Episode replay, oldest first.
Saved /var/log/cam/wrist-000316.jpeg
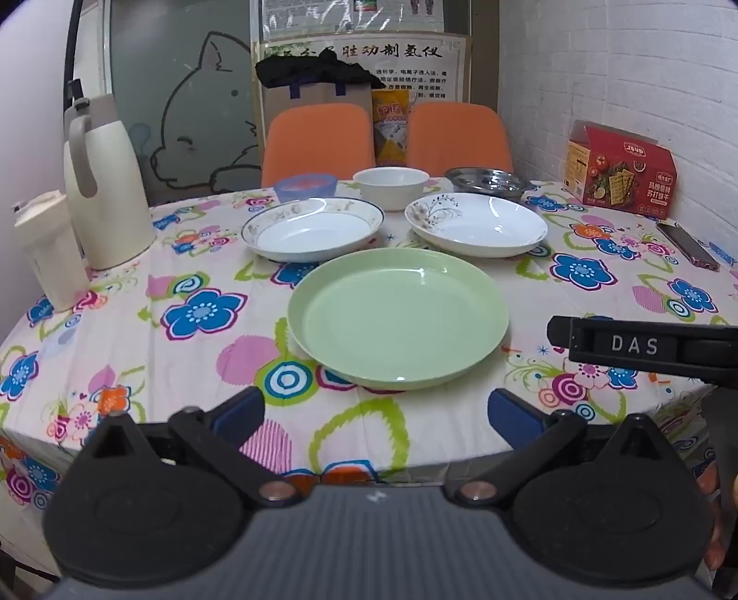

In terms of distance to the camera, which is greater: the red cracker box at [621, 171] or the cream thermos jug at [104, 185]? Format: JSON {"result": "red cracker box"}
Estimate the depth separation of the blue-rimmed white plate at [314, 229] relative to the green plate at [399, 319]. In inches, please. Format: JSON {"result_in": 5.9}
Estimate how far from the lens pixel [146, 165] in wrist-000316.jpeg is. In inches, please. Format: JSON {"result_in": 53.0}
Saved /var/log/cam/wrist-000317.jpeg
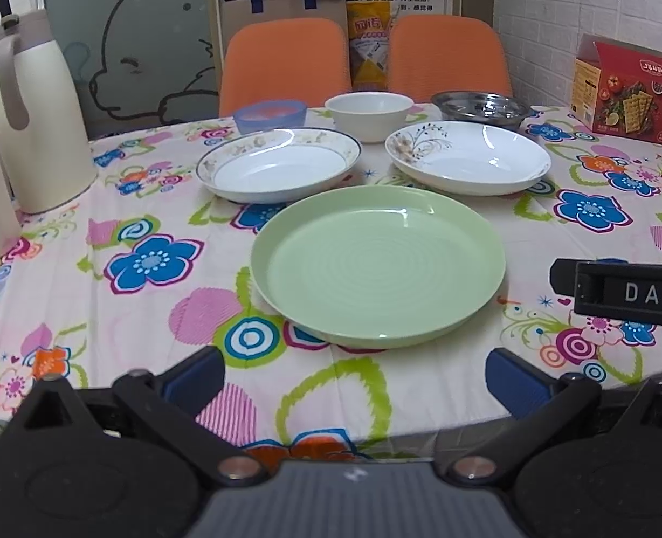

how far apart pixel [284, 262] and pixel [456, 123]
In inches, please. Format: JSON {"result_in": 11.8}
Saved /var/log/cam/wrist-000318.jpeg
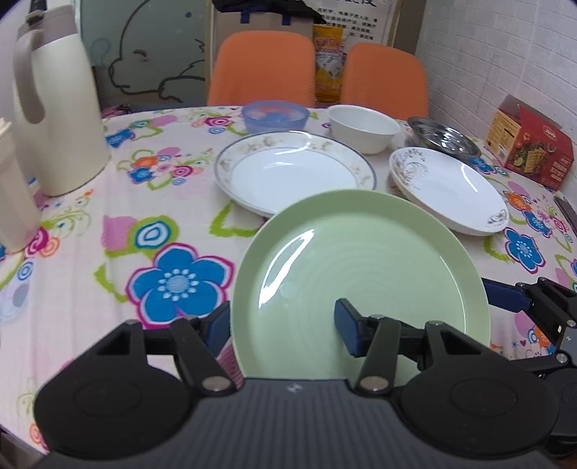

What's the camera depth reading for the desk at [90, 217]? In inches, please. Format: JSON {"result_in": 9.2}
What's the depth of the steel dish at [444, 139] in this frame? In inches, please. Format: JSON {"result_in": 16.3}
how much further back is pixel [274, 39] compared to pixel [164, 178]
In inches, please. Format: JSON {"result_in": 16.7}
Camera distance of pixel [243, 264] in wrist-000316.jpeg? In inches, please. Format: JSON {"result_in": 14.6}
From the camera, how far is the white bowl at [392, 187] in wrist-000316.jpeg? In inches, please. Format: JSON {"result_in": 17.5}
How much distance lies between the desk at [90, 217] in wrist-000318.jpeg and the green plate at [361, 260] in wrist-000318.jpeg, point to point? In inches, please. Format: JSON {"result_in": 11.1}
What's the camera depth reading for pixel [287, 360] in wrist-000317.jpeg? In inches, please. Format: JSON {"result_in": 8.9}
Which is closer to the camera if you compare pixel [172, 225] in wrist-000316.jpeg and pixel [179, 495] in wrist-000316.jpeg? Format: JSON {"result": "pixel [179, 495] in wrist-000316.jpeg"}
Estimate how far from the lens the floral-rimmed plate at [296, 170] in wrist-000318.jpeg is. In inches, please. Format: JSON {"result_in": 12.5}
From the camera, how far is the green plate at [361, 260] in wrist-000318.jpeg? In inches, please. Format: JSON {"result_in": 7.0}
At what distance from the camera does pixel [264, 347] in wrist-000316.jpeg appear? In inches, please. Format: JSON {"result_in": 10.1}
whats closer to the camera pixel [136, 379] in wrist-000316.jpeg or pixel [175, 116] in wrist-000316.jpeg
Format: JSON {"result": "pixel [136, 379] in wrist-000316.jpeg"}
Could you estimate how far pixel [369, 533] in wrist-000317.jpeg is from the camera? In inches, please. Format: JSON {"result_in": 1.8}
